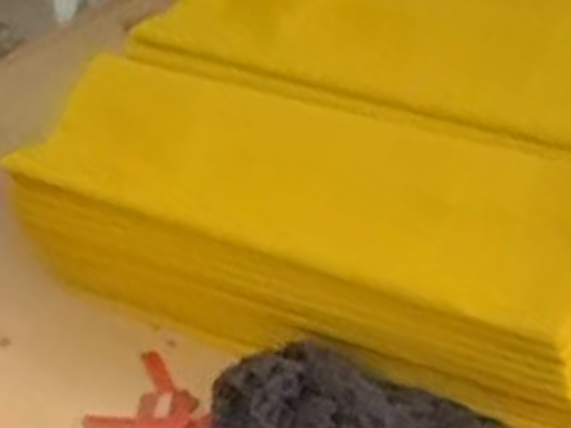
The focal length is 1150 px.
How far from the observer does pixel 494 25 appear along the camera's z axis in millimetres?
784

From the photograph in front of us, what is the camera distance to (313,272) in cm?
62.8

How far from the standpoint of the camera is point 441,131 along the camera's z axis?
2.230ft

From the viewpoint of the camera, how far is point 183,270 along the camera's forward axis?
0.686 meters

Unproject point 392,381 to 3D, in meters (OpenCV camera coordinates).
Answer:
(0.061, 0.096, 0.652)

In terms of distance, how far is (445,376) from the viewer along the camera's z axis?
63.0 centimetres

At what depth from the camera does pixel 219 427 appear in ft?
2.097

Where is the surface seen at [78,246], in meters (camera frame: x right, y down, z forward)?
(-0.128, 0.020, 0.723)

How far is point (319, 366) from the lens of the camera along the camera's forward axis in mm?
641

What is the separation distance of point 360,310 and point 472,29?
259mm

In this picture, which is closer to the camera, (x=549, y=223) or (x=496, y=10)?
(x=549, y=223)

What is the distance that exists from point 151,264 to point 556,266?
9.66 inches

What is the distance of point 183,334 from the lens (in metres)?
0.727

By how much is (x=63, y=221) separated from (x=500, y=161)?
270 mm

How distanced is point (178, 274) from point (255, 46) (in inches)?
6.71

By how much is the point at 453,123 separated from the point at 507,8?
155 millimetres

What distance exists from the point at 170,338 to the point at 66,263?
8.2 centimetres

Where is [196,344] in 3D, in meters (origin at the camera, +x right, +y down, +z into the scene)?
(-0.055, 0.082, 0.726)

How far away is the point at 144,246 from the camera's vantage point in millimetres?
692
